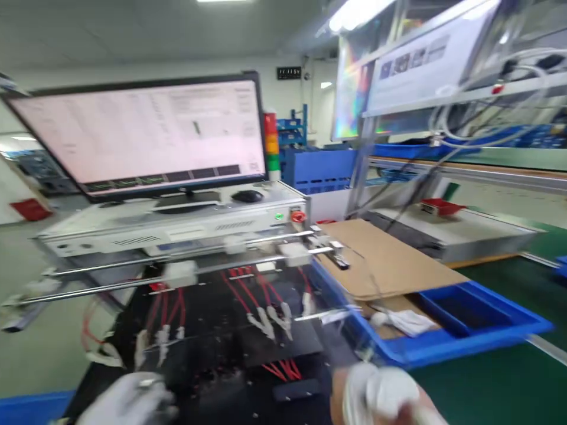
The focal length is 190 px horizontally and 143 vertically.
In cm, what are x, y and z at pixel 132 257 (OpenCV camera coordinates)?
(-61.7, 24.3, 65.6)

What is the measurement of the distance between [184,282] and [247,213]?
25.0cm

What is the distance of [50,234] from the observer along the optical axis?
1.162 ft

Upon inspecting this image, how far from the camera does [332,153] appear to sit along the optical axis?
943 millimetres

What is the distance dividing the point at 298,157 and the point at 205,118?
0.535 meters

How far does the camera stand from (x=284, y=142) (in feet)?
13.448

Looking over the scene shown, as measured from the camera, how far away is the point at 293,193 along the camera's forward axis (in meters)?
0.573

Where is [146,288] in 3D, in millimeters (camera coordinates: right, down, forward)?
(-490, 366, 580)

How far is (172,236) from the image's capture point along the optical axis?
41.6 centimetres

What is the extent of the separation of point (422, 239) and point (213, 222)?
2.927 feet

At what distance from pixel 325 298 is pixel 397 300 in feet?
0.673

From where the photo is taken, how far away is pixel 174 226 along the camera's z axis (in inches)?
16.40

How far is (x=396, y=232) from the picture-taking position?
999 mm

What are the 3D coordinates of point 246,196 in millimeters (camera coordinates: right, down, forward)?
(-108, -62, 521)

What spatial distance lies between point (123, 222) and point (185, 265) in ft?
0.778

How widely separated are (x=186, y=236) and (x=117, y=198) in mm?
271

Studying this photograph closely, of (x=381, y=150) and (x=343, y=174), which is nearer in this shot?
(x=381, y=150)

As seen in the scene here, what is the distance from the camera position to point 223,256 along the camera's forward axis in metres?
0.679

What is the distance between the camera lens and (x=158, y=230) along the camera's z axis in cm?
40.5
